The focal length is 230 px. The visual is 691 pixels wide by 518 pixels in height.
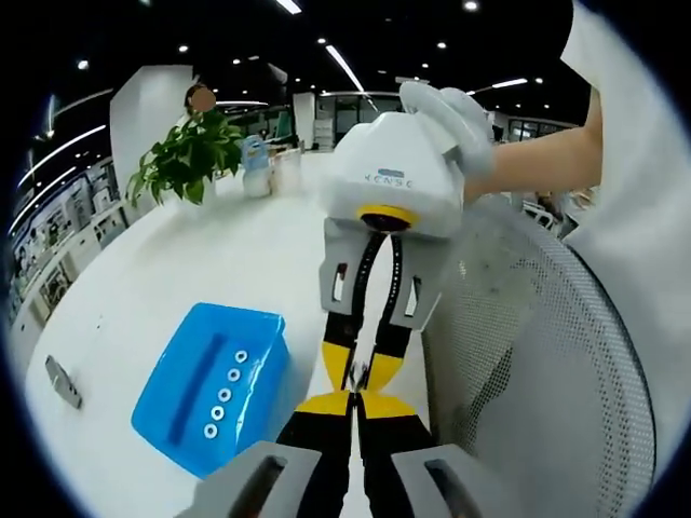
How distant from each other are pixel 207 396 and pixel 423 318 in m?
0.226

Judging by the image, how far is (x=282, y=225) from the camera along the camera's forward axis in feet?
1.580

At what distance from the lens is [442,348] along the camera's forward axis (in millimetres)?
241

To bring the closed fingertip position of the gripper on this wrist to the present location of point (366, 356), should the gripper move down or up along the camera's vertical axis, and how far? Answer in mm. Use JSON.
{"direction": "down", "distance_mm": 24}

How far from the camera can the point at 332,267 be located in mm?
148

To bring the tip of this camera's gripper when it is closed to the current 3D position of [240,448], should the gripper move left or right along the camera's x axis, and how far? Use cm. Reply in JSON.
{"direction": "left", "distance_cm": 8.8}

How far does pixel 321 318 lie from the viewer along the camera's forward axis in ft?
0.903

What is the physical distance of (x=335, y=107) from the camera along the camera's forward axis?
158.09 inches

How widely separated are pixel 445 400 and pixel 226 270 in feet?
1.258

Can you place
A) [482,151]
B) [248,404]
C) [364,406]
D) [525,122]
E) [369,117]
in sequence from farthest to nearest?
[369,117] → [525,122] → [248,404] → [364,406] → [482,151]

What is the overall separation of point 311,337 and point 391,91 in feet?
18.089

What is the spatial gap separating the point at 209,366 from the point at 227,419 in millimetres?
71

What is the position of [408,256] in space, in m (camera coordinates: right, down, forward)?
(0.031, -0.015, 0.140)

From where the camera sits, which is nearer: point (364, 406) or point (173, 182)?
point (364, 406)

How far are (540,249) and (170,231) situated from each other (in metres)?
0.829

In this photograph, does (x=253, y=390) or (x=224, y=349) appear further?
(x=224, y=349)

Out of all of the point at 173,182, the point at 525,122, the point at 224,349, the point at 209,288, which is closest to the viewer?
the point at 224,349

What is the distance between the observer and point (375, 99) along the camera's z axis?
391.8 cm

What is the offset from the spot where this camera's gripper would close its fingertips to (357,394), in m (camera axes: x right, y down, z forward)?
(-0.004, 0.001, -0.008)

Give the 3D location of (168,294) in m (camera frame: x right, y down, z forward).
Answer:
(-0.336, 0.025, 0.299)

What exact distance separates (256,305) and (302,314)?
71 millimetres

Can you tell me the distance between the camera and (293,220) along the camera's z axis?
0.501 metres

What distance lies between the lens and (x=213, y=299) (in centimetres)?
29.6

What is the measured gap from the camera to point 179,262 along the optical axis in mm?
372

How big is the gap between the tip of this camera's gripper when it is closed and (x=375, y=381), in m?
0.037

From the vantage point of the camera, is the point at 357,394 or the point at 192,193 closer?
the point at 357,394

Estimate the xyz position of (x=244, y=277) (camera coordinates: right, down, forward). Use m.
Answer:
(-0.185, -0.003, 0.337)
